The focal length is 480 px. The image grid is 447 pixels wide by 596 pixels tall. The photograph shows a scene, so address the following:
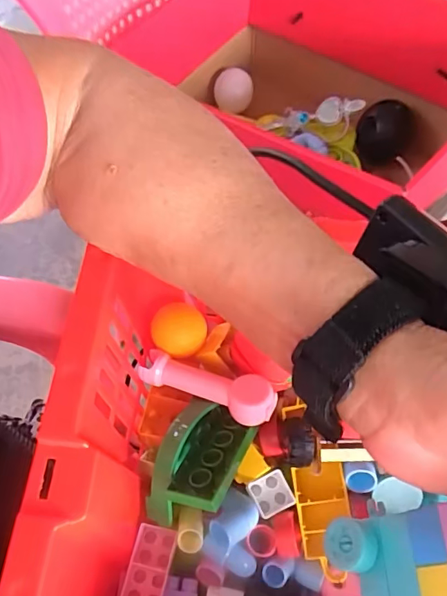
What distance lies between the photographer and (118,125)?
23.0 cm

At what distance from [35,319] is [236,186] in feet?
0.788

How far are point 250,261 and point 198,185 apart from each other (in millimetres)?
41

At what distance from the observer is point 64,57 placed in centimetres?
24.2

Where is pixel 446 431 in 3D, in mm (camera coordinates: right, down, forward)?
(75, 45, 158)

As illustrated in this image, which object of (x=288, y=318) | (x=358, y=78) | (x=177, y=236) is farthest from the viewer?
(x=358, y=78)

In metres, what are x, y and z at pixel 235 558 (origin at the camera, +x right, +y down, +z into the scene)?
(0.008, 0.160, 0.273)

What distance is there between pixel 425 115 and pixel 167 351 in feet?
1.783

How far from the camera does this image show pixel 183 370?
30.1 cm

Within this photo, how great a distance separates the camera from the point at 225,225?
0.696 feet

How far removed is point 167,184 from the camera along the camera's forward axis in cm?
21.9

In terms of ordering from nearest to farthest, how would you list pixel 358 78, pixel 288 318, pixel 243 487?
pixel 288 318 → pixel 243 487 → pixel 358 78

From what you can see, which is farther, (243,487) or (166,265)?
(243,487)

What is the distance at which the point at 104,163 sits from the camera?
0.226m

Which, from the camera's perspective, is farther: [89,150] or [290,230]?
[89,150]

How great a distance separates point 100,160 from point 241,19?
1.951 feet

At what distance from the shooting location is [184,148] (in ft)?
0.740

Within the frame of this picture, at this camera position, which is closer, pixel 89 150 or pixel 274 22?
pixel 89 150

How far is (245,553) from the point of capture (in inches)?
10.82

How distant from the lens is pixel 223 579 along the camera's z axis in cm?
27.2

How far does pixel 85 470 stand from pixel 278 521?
0.136 m

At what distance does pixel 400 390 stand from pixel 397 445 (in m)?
0.023

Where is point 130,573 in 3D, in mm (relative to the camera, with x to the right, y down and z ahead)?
(-56, 166, 263)
